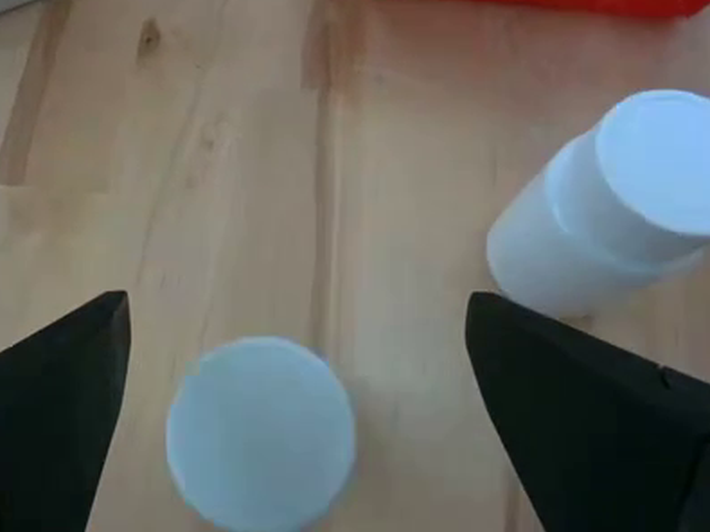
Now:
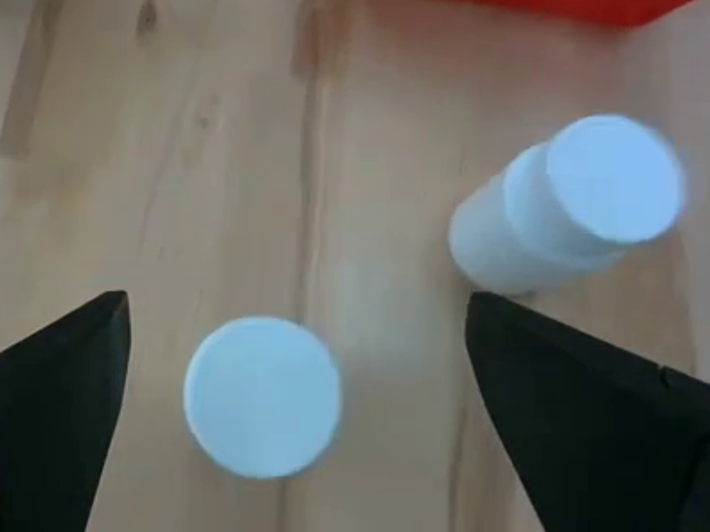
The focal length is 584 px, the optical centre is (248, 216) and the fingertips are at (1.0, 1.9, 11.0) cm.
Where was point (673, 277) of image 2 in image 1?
out of view
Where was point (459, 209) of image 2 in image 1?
[496, 222]
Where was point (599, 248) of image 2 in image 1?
[671, 247]
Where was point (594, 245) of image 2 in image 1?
[664, 242]
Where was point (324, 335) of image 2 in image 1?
[340, 364]
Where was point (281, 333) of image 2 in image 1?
[280, 353]
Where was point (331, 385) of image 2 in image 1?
[340, 414]
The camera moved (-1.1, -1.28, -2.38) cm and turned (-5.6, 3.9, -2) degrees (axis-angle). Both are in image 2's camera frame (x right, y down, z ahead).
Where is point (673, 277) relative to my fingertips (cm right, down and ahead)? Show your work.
Same point in image 1: out of view, so can't triangulate
Depth by eye: about 23.1 cm
Right of the camera: about 17.0 cm
Down from the camera: about 2.4 cm
From the fingertips = (right, down, depth) - fingertips = (17.0, 2.4, 23.1) - (1.0, 1.9, 11.0) = (16.0, 0.5, 12.1) cm
Between the fingers? no
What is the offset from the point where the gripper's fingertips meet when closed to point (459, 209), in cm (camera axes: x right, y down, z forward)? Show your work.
Same point in image 1: (496, 222)
Lens distortion: small
Without the rotation = (496, 222) rotated by (5.6, -3.9, 2) degrees = (452, 173)
Disparity in y = 173 - 209 = -36 px
Pixels from centre = 173 - 216 = -43 px
Depth = (focal length * move down - pixels from centre * move ahead) / disparity = (584 * (-1.28) - (-43) * (-2.38)) / (-36) = (-747.52 - 102.34) / (-36) = -849.86 / (-36) = 23.6 cm
Right of the camera = (x - centre x) * depth / focal length = (459 - 248) * 23.6 / 584 = 8.5 cm
Down from the camera = (y - centre y) * depth / focal length = (209 - 216) * 23.6 / 584 = -0.3 cm
From the fingertips = (right, down, depth) - fingertips = (8.5, -0.3, 23.6) - (1.0, 1.9, 11.0) = (7.5, -2.2, 12.6) cm
Between the fingers? no
